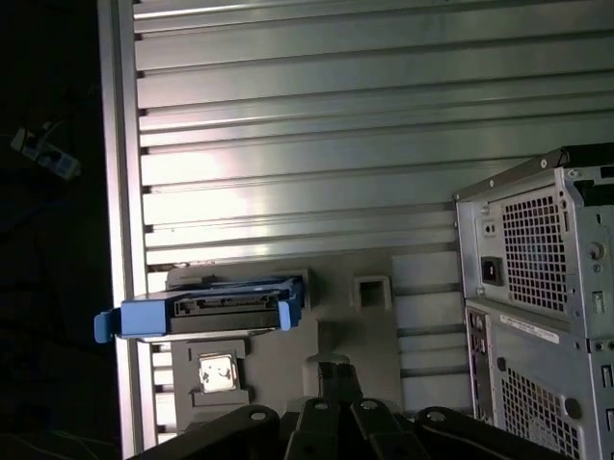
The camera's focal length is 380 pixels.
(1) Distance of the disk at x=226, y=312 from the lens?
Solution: roughly 22 cm
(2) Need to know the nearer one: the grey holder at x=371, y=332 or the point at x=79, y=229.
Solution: the grey holder at x=371, y=332
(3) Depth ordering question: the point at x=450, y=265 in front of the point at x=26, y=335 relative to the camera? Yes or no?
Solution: yes
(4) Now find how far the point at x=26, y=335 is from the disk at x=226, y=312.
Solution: roughly 135 cm
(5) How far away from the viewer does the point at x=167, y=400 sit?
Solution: roughly 37 cm
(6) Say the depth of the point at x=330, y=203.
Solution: roughly 38 cm
